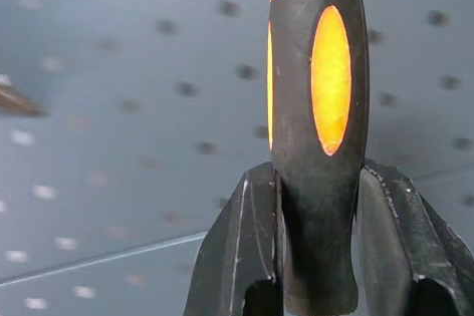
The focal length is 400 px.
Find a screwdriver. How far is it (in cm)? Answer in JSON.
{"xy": [318, 50], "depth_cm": 8.5}
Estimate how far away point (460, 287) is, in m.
0.06
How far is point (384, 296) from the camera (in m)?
0.07
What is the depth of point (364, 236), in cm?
8.9
